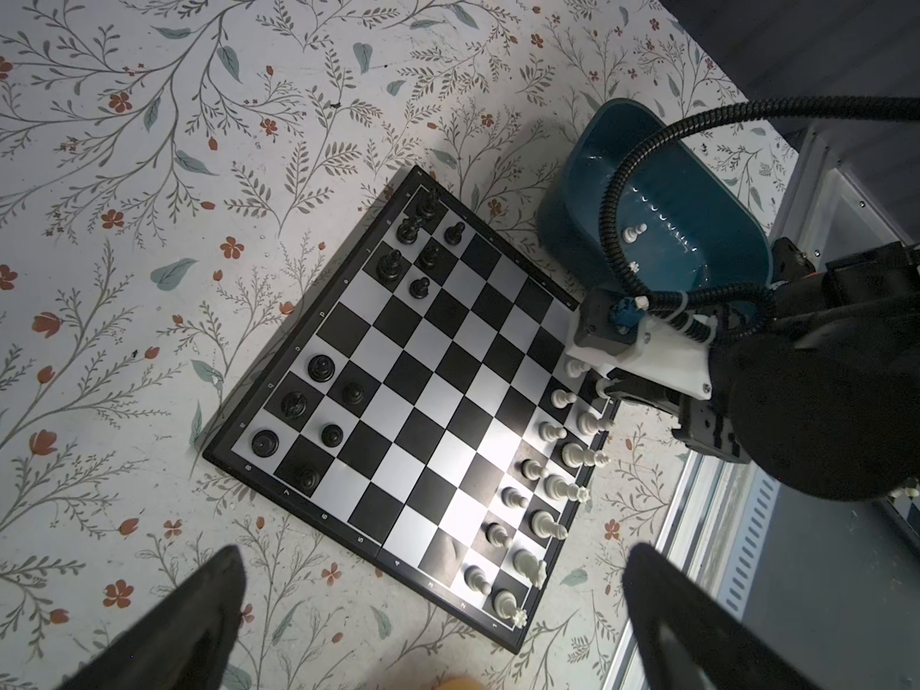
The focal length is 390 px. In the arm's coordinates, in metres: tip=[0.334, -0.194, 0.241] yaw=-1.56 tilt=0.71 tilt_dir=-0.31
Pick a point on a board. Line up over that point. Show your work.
Board: pixel (454, 357)
Spot straight below the gripper: (356, 476)
Offset right in the image ≈ 0.080 m
Offset up in the image ≈ 0.089 m
Image right, in the arm's axes = (cos(yaw), sin(yaw)) = (cos(-1.56), sin(-1.56)) = (0.011, -1.000)
Image up, in the arm's axes = (-sin(yaw), cos(yaw)) = (1.000, 0.011)
Move = offset right · image right + offset up · image up = 0.080 · (0.011, -1.000) + 0.089 · (1.000, 0.011) = (0.090, -0.079) m
Goal = tip + move = (0.334, -0.194) + (0.090, -0.079) = (0.424, -0.273) m
Distance to move = √(0.090² + (-0.079)²) = 0.120 m
Lined up already (within 0.02 m)? 0.120 ≥ 0.02, so no
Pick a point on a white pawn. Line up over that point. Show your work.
White pawn: pixel (474, 576)
Spot straight below the gripper: (356, 476)
Offset right in the image ≈ 0.094 m
Offset up in the image ≈ -0.073 m
Image right, in the arm's axes = (cos(yaw), sin(yaw)) = (cos(-1.56), sin(-1.56)) = (0.011, -1.000)
Image up, in the arm's axes = (-sin(yaw), cos(yaw)) = (1.000, 0.011)
Move = offset right · image right + offset up · image up = 0.094 · (0.011, -1.000) + (-0.073) · (1.000, 0.011) = (-0.072, -0.095) m
Goal = tip + move = (0.334, -0.194) + (-0.072, -0.095) = (0.262, -0.289) m
Distance to move = √((-0.072)² + (-0.095)²) = 0.119 m
Lined up already (within 0.02 m)? 0.119 ≥ 0.02, so no
